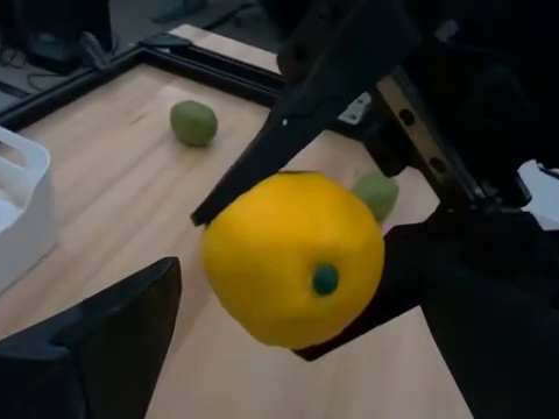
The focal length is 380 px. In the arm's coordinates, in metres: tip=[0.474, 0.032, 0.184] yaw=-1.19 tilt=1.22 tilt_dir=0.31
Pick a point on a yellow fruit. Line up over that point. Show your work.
Yellow fruit: at (294, 250)
Spot straight below the gripper: (306, 278)
Offset right in the image ~ -0.008 m
Offset up in the image ~ -0.007 m (measured parallel to the ground, though from here the point appears above the landing spot)
Image right, in the arm's axes = (cos(yaw), sin(yaw)) = (cos(-1.19), sin(-1.19)) = (0.372, -0.928)
Image up, in the arm's axes = (-sin(yaw), cos(yaw)) = (0.928, 0.372)
Move = offset right * image right + offset up * image up = -0.008 * (0.372, -0.928) + (-0.007) * (0.928, 0.372) = (-0.009, 0.005) m
Goal = tip + move = (0.474, 0.032) + (-0.009, 0.005) = (0.465, 0.037) m
Distance to move = sqrt((-0.009)**2 + 0.005**2) = 0.010 m
Lined up already (within 0.02 m)? 0.010 < 0.02, so yes
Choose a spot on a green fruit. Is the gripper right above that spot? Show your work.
Green fruit: at (192, 115)
Spot straight below the gripper: (306, 278)
Offset right in the image ~ -0.076 m
Offset up in the image ~ 0.314 m
Image right, in the arm's axes = (cos(yaw), sin(yaw)) = (cos(-1.19), sin(-1.19)) = (0.372, -0.928)
Image up, in the arm's axes = (-sin(yaw), cos(yaw)) = (0.928, 0.372)
Move = offset right * image right + offset up * image up = -0.076 * (0.372, -0.928) + 0.314 * (0.928, 0.372) = (0.263, 0.187) m
Goal = tip + move = (0.474, 0.032) + (0.263, 0.187) = (0.737, 0.219) m
Distance to move = sqrt(0.263**2 + 0.187**2) = 0.323 m
Lined up (within 0.02 m)? 0.323 >= 0.02, so no
